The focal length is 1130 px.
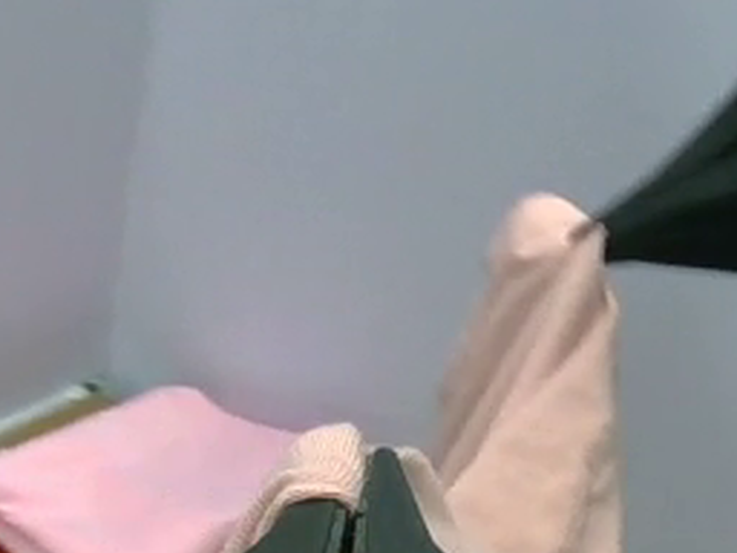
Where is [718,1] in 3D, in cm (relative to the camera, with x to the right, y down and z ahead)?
(24.8, -19.5, 79.9)

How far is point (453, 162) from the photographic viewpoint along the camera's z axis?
930 millimetres

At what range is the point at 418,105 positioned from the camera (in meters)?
0.933

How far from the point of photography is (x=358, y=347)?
101.9 cm

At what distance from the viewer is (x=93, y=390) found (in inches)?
45.94

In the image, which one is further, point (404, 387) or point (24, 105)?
point (404, 387)

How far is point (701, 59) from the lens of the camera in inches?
32.02

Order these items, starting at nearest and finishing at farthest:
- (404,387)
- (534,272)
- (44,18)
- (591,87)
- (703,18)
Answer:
(534,272) → (703,18) → (591,87) → (44,18) → (404,387)

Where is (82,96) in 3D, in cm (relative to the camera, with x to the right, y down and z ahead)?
(-24.9, -15.6, 99.7)

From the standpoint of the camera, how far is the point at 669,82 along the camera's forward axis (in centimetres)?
82.9

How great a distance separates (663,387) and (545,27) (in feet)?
0.970

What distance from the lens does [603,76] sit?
85.1 centimetres

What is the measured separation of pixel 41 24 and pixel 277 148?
0.221 metres

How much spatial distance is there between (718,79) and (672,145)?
0.058 meters

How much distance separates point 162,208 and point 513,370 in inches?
29.97

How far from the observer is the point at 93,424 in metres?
0.978

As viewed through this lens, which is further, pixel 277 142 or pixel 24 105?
pixel 277 142

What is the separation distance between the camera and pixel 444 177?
0.938 m

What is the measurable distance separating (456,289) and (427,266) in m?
0.032

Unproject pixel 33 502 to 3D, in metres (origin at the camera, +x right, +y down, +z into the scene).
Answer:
(-0.256, 0.173, 0.861)

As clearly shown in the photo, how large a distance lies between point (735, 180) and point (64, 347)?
83.5 centimetres

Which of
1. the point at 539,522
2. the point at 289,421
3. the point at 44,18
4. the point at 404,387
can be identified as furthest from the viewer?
the point at 289,421
